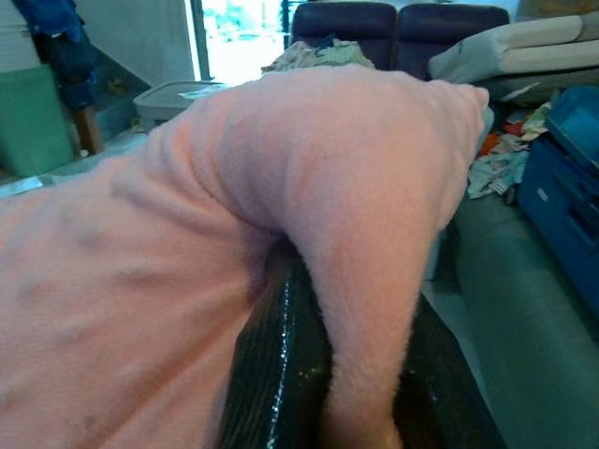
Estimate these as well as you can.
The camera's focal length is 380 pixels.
Tell me the distance between the point at [316, 119] and the point at [100, 279]. Use cm. No need to be exact.

About 7 centimetres.

Tell me the distance between the point at [540, 116] and the point at [401, 391]. Use cm. No need to be exact.

About 138 centimetres.

Tell me the distance between the point at [61, 407] and the point at [199, 239]. Use cm. No need to be exact.

About 5 centimetres.

Report the depth value at the point at [316, 119]. Use cm. No need to be exact.

About 8 centimetres.

How far does the point at [199, 239] lie from the point of view of this shot in cm? No need to be exact.

About 10 centimetres.

